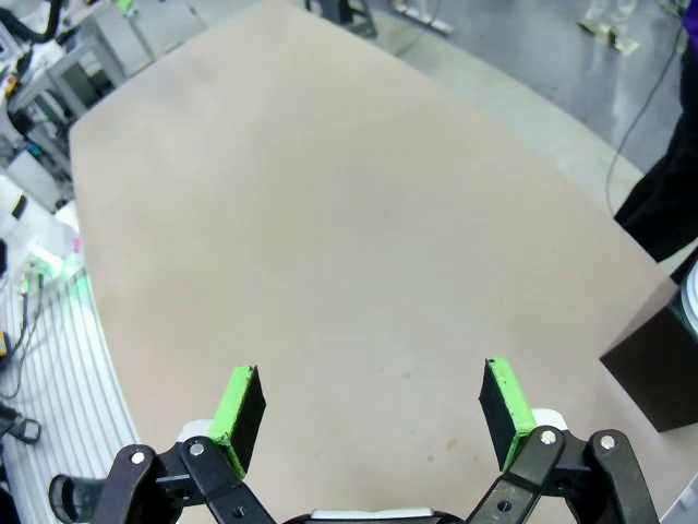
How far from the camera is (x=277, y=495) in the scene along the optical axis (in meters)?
0.340

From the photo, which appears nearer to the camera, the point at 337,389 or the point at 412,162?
the point at 337,389

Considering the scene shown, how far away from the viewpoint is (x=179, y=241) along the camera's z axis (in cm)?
50.4

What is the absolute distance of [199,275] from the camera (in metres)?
0.473

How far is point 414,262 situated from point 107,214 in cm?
49.6

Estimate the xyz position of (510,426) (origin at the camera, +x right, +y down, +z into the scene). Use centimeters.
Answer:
(4.5, 4.3, 9.9)

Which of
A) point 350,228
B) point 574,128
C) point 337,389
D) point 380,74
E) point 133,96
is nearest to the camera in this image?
point 337,389

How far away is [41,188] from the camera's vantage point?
188.7 cm

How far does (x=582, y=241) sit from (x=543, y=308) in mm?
100

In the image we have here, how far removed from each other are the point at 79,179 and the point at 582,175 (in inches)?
68.44

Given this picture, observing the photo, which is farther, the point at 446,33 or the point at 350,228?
the point at 446,33

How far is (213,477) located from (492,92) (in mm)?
2065

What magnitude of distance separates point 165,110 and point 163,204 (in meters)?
0.252

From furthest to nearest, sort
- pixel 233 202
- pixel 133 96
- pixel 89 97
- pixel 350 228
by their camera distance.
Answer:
pixel 89 97 → pixel 133 96 → pixel 233 202 → pixel 350 228

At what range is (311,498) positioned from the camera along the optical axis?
0.334 m

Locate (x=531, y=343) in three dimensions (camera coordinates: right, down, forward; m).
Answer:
(0.181, 0.072, 0.362)

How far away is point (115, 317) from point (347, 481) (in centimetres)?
36.7

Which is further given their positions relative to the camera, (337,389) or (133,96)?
(133,96)

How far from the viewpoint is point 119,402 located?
1.855ft

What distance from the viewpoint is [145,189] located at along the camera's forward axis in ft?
1.868

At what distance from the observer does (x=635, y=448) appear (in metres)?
0.289

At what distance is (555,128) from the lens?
1592 mm

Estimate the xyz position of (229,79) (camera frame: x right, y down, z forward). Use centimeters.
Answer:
(-22.5, -36.1, 66.7)
